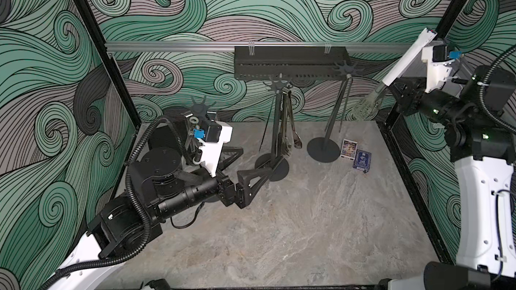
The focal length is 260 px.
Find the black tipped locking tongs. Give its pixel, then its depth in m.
(286, 96), 0.750 m
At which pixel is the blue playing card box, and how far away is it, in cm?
(362, 161), 107.7 cm
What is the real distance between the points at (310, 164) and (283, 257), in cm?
39.5
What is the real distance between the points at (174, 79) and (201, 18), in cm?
29.8
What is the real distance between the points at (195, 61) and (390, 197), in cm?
92.7
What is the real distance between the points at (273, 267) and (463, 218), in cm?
55.0
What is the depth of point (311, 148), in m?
1.146
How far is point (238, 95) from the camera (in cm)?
117.6
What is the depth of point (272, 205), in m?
0.973
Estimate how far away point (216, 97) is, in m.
1.174
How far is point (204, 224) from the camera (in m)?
0.935
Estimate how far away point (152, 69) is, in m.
1.068
